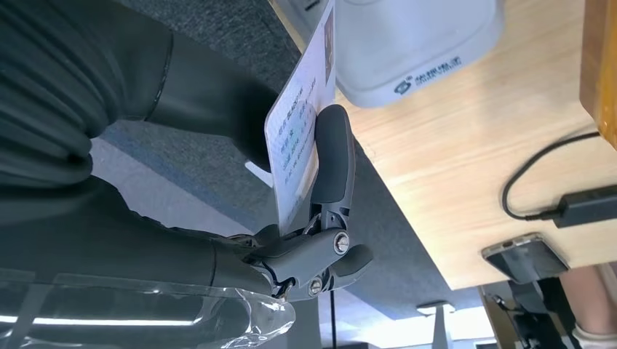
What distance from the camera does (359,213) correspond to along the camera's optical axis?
1.746 m

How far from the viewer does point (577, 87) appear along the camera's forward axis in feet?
0.773

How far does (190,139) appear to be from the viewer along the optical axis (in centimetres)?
132.6

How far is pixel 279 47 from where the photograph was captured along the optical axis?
98.6cm

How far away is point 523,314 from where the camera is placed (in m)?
1.482

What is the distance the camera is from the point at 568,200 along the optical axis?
33.3 cm

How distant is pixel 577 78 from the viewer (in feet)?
0.752

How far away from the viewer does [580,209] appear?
13.14 inches

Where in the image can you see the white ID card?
[300,142]

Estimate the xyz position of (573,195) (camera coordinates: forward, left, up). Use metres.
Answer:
(0.333, -0.274, -0.023)

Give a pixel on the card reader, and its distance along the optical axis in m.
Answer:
(415,43), 0.173 m
